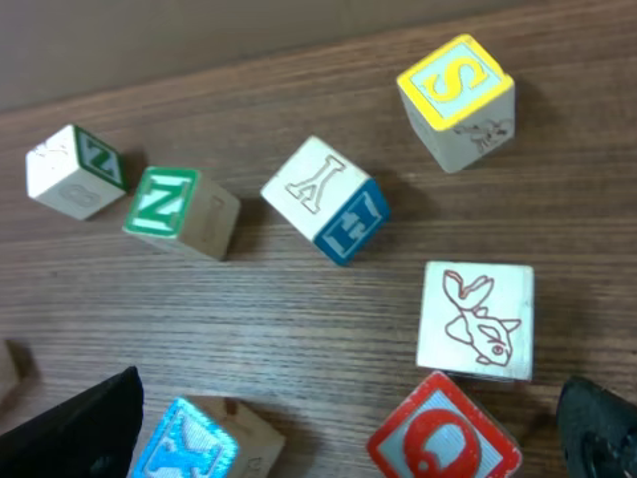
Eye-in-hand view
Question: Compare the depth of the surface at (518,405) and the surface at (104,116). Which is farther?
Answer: surface at (104,116)

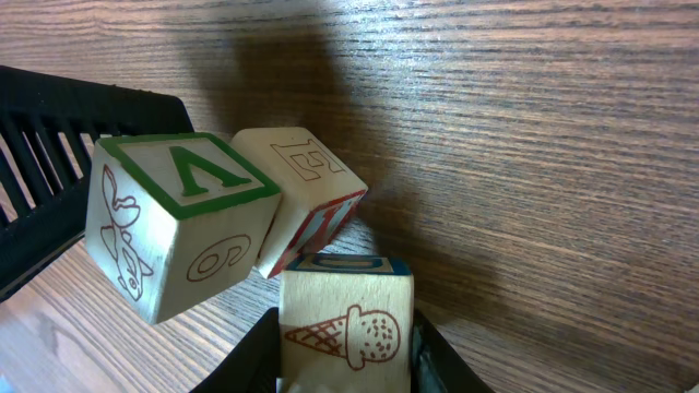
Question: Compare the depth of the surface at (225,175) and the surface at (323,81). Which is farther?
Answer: surface at (323,81)

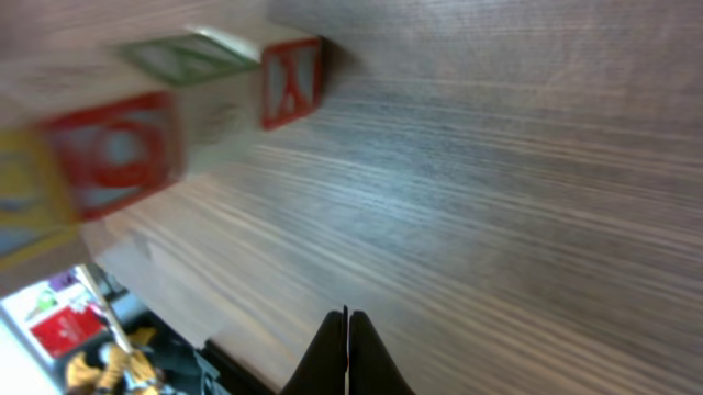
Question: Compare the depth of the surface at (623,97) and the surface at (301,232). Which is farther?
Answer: surface at (301,232)

